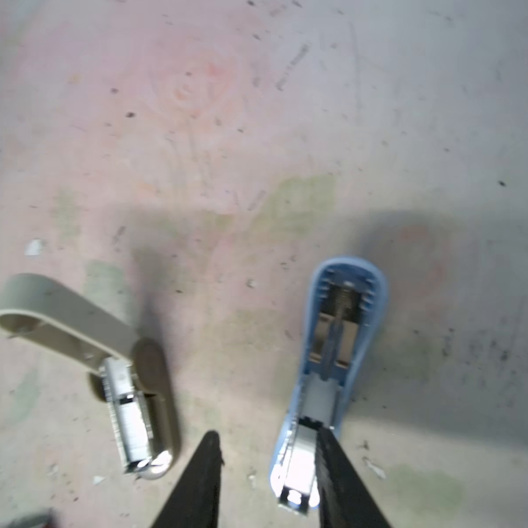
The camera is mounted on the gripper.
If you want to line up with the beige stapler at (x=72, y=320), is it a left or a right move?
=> left
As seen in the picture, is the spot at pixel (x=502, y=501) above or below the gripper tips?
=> Below.
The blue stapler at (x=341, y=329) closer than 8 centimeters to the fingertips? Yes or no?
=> Yes.
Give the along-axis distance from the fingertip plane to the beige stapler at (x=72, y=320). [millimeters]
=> 38
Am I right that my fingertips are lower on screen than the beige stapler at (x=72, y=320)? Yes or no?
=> Yes.
